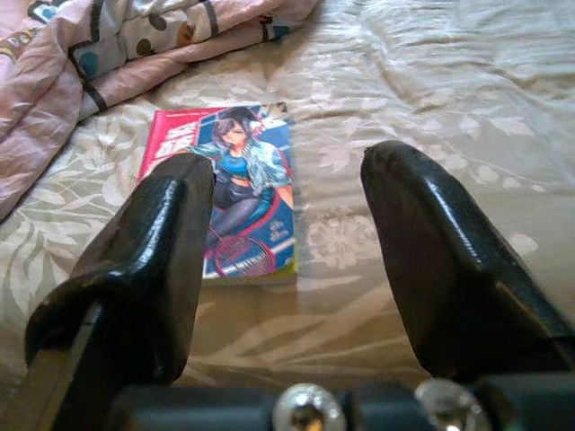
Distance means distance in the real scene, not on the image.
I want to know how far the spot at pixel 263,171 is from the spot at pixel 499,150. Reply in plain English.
The direct distance between the spot at pixel 263,171 and the spot at pixel 499,150 works out to 23.2 centimetres.
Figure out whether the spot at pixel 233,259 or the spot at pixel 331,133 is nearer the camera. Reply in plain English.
Of the spot at pixel 331,133 and the spot at pixel 233,259, the one in front from the camera's view is the spot at pixel 233,259.
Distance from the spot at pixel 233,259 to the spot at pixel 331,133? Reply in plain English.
Between the spot at pixel 331,133 and the spot at pixel 233,259, the distance is 17.6 centimetres.
